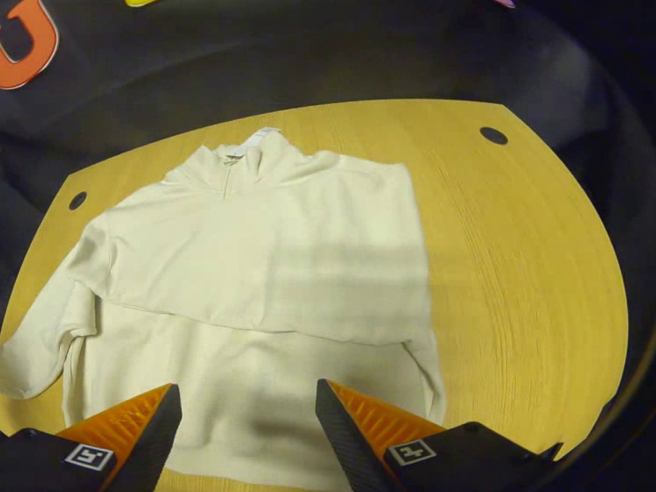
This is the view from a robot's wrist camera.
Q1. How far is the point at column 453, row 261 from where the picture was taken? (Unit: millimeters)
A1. 307 millimeters

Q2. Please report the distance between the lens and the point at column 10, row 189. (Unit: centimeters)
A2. 41.4 centimeters

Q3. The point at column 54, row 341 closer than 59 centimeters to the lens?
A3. yes

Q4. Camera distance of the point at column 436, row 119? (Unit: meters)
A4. 0.483 meters

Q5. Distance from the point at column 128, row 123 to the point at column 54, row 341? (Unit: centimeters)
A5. 53.2 centimeters

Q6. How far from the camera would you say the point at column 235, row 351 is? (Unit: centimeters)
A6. 24.3 centimeters

